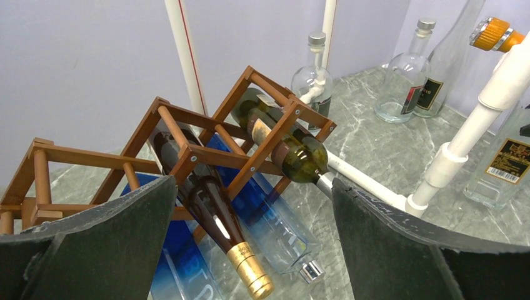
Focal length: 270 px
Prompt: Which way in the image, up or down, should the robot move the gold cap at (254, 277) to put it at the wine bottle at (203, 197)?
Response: Up

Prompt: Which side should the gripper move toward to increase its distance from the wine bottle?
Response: Right

